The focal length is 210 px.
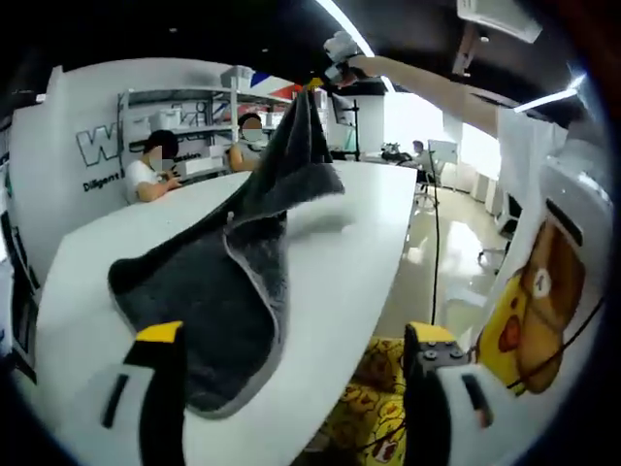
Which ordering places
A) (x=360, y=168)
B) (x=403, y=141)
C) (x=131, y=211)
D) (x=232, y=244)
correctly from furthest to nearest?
1. (x=403, y=141)
2. (x=360, y=168)
3. (x=131, y=211)
4. (x=232, y=244)

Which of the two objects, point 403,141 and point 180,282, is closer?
point 180,282

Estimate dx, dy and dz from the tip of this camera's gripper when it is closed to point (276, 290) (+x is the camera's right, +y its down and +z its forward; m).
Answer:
(-0.035, 0.024, 0.136)

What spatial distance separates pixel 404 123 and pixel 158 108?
255.74 inches

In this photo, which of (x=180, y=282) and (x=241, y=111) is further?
(x=241, y=111)

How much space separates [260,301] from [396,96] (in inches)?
286.20

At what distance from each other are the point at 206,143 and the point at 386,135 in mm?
5361

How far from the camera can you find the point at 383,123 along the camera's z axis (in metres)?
5.582

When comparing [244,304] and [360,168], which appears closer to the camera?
[244,304]

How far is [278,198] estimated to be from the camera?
0.393 meters

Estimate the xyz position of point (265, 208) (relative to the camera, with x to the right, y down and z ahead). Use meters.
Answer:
(-0.077, -0.050, 0.392)

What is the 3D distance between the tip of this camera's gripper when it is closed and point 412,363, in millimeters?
76

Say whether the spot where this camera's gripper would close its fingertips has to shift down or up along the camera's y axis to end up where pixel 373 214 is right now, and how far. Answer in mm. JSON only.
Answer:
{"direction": "up", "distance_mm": 106}

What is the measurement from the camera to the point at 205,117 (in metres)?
2.848

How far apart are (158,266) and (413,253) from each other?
2.170 m

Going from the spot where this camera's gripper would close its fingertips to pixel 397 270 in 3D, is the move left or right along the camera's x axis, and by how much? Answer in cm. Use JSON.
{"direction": "right", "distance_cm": 15.7}

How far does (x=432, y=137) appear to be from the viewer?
5.034 metres

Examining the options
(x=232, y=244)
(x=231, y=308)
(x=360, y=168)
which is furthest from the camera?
(x=360, y=168)

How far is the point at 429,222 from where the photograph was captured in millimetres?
2677

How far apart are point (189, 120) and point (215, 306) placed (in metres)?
3.547

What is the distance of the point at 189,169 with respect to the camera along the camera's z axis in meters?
2.202

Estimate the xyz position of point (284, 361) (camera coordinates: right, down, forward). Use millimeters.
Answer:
(-20, 128, 176)

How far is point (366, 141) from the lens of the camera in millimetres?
6014

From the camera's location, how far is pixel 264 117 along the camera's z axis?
3.495m

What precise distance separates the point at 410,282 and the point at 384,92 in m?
6.392

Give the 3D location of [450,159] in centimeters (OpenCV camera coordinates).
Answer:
(431.7, -219.0, 462.0)

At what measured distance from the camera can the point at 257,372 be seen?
0.513 feet
